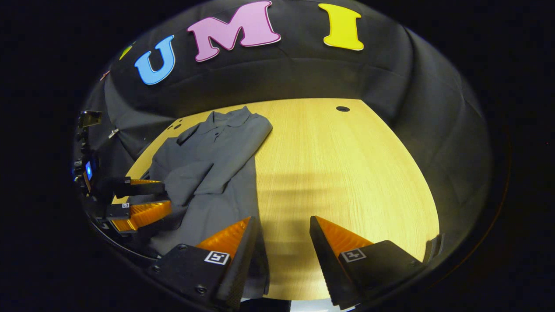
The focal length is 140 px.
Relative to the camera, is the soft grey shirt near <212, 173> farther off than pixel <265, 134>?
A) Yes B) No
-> B
